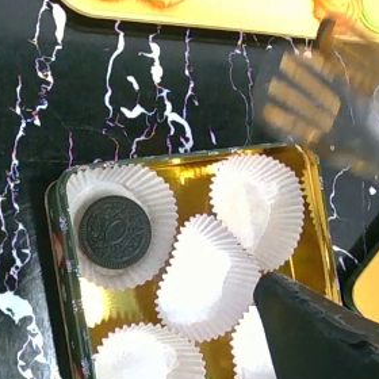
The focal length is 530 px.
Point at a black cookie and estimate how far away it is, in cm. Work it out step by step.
Pixel: (114, 229)
Edge pixels: (115, 195), (115, 268)
Apparent size = 268 - 195 = 73 px
Physical size: about 4.5 cm
Depth = focal length * physical size / apparent size = 530 * 4.5 / 73 = 32.7 cm
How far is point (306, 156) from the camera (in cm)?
34.7
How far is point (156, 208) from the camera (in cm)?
33.0
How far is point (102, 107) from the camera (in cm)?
35.5
